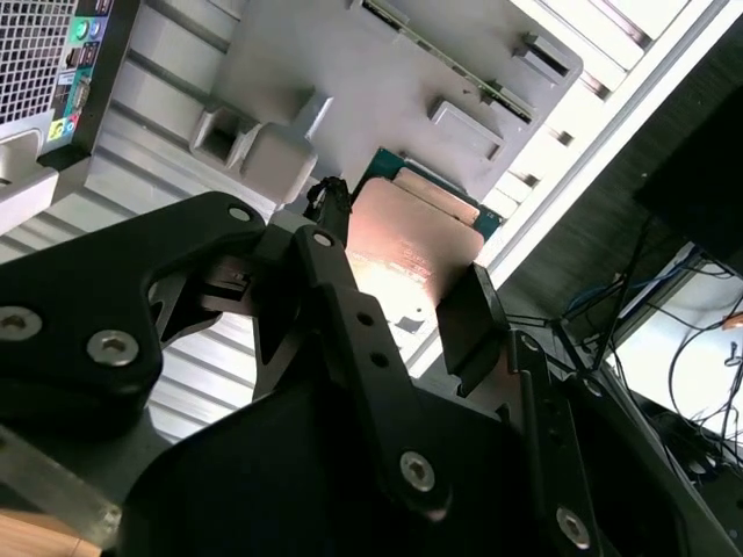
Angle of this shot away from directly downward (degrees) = 30
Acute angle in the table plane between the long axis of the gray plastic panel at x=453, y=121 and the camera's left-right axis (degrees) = 32
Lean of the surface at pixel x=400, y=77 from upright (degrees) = 89
